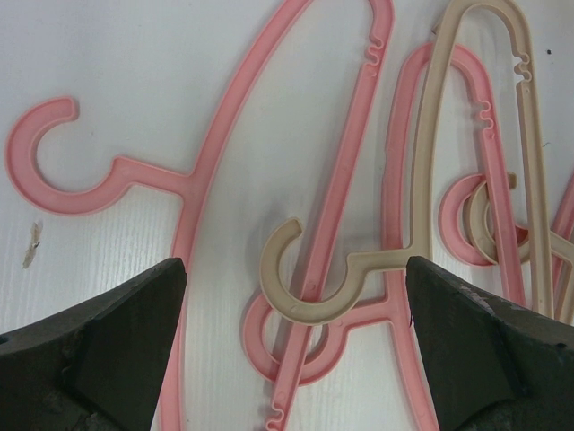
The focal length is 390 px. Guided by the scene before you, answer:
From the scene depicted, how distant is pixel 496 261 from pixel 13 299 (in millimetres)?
362

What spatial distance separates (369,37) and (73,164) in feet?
0.79

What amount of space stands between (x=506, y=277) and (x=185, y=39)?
12.56 inches

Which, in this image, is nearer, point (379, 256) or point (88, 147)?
point (88, 147)

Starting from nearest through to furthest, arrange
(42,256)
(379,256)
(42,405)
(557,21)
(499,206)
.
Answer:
1. (42,405)
2. (42,256)
3. (379,256)
4. (499,206)
5. (557,21)

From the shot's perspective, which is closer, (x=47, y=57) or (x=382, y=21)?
(x=47, y=57)

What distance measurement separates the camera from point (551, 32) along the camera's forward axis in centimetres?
34.9

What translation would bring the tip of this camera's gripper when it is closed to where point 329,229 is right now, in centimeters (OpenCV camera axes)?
(3.0, -0.9, 14.5)

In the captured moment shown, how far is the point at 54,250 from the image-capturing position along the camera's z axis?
258 mm

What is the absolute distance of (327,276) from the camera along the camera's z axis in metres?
0.29

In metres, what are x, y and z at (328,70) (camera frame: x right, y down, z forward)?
(0.033, -0.114, 0.303)

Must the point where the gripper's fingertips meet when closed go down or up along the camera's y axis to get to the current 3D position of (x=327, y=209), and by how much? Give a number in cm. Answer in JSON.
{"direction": "up", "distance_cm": 2.3}

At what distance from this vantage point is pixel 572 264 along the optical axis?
0.34 metres

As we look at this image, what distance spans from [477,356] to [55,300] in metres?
0.26

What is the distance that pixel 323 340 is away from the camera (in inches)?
11.50

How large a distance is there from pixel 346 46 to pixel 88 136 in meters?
0.20

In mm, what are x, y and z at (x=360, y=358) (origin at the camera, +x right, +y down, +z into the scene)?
(58, 111, 298)

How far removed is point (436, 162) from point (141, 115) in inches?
9.14

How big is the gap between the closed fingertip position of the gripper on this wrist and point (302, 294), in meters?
0.14

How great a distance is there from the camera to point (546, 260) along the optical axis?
33.3 centimetres

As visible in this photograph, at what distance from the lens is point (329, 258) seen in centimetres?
29.2

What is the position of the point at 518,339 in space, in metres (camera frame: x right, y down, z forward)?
(0.044, 0.024, 0.072)

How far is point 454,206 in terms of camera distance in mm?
320

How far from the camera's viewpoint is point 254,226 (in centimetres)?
28.6

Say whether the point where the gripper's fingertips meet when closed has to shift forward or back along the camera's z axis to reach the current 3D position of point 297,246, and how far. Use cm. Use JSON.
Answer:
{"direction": "forward", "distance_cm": 14.3}

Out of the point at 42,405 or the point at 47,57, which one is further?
the point at 47,57

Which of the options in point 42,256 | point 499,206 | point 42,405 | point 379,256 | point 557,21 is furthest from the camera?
point 557,21
